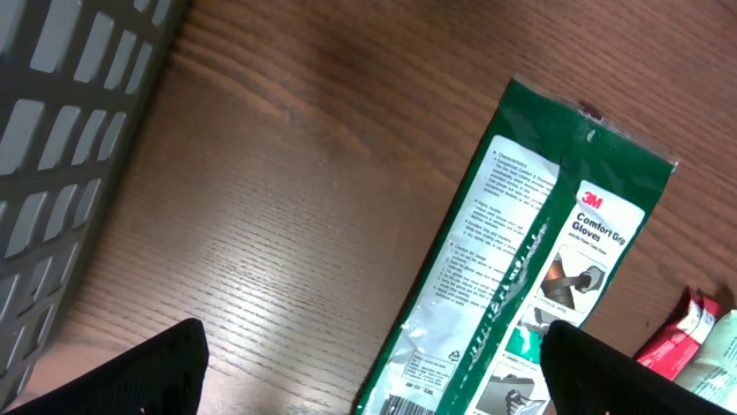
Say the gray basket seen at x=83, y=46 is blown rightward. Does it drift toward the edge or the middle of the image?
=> the middle
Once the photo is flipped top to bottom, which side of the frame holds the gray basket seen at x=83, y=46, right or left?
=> left
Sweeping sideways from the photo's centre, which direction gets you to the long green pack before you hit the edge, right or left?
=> right
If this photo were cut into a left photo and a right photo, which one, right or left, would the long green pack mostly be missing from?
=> left
